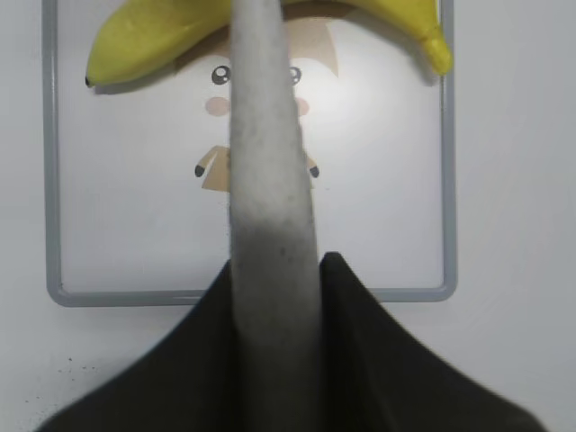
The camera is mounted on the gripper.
Depth comparison of the board at (54, 180) and the grey handle at (271, 207): the farther is the board.
Depth comparison of the spot at pixel (249, 203) and the spot at pixel (204, 87): the farther is the spot at pixel (204, 87).
Depth comparison of the spot at pixel (538, 233) and the spot at pixel (279, 320): the farther is the spot at pixel (538, 233).
The z-distance from the camera to the spot at pixel (168, 311) is 253 mm.
The spot at pixel (488, 159) sits 255 mm from the camera.
The camera is separated from the spot at pixel (186, 270) by 247 mm.
The segment joining the grey handle at (271, 207) and the board at (54, 180) has a length of 202 mm.
